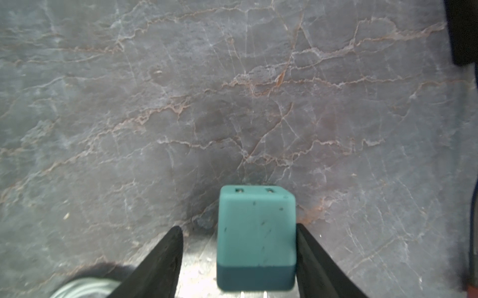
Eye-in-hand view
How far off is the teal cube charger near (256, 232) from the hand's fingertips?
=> It's 2.2 cm.
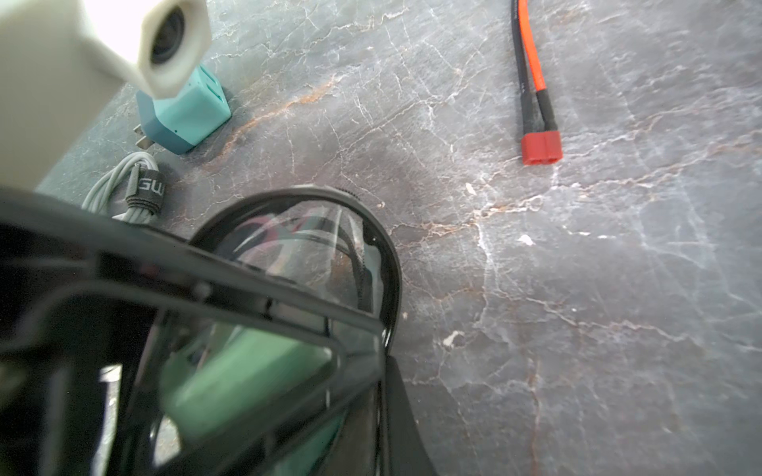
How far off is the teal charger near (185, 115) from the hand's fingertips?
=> It's 17.4 cm.
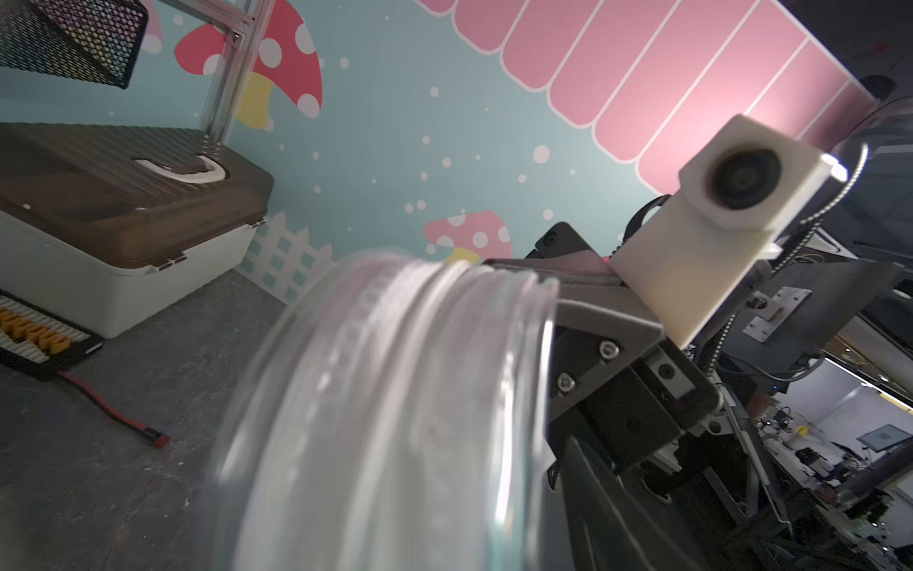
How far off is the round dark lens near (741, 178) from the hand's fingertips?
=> It's 13.0 cm.
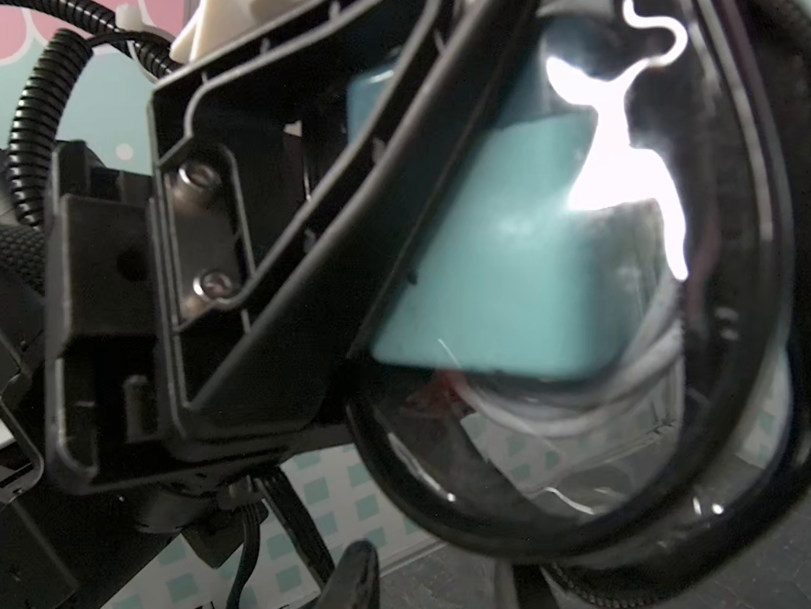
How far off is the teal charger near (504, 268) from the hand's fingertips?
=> It's 5.9 cm.
